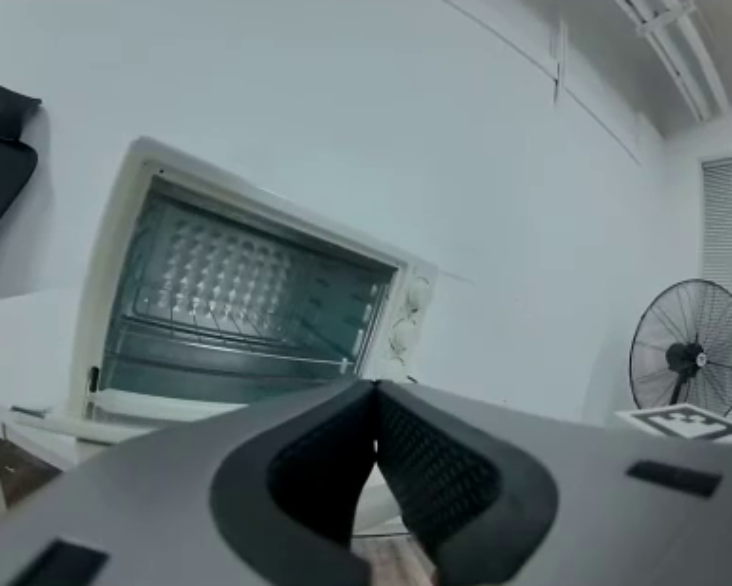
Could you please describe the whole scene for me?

A tilted, wide-angle view looks past a grey gripper with black fingertips towards a white countertop-style oven, whose open door reveals a wire rack inside. A black fan stands at the right near a window blind, and a dark object is partly visible at the left edge. The walls are white, and there are light fittings on the ceiling at the top right.

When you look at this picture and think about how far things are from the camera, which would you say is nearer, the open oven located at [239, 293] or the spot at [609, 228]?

the open oven located at [239, 293]

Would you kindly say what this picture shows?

The picture shows a white toaster oven with its door open, seen past the dark-tipped jaws of a gripper, with a black fan off to the right.

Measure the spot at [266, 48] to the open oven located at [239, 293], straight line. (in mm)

745 millimeters

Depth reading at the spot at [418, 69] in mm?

790 millimeters

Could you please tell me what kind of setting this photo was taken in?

It was taken indoors, in a room with plain white walls.

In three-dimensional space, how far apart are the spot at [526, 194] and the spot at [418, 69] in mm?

628 millimeters

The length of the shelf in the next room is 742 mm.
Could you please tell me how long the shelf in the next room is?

The shelf in the next room is 742 mm long.

